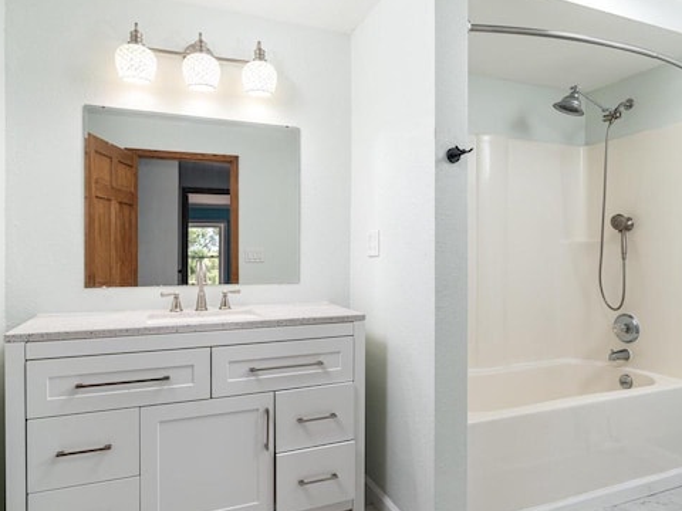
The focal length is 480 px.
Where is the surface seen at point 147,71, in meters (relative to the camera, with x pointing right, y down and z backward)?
(-0.79, -0.76, -2.08)

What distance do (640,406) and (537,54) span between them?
1821 mm

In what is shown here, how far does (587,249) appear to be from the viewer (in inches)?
117

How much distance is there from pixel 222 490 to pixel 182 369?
1.54ft

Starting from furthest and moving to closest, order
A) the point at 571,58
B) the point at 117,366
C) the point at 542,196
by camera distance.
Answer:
the point at 542,196
the point at 571,58
the point at 117,366

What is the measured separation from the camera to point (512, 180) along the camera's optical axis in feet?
9.33

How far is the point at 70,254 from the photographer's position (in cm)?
209

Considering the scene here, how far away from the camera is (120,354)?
5.46 ft

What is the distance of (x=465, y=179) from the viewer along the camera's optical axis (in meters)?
1.73

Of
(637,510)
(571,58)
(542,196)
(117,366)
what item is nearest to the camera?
(117,366)

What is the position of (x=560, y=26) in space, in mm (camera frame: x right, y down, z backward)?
(992, -1033, -2124)

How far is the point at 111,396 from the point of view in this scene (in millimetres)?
1651

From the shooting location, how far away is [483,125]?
2.82 metres

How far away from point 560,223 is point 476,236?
0.65 metres

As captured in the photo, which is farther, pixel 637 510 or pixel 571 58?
pixel 571 58

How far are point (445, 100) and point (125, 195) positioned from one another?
1.42 meters

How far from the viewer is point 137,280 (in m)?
2.18

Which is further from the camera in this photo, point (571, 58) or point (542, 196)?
point (542, 196)

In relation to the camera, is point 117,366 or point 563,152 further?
point 563,152

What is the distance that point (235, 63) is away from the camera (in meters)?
2.28

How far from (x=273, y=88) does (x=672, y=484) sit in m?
2.66

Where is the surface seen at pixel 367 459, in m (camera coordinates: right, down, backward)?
(0.13, 0.98, -2.27)

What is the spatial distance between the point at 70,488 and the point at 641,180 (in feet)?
9.93
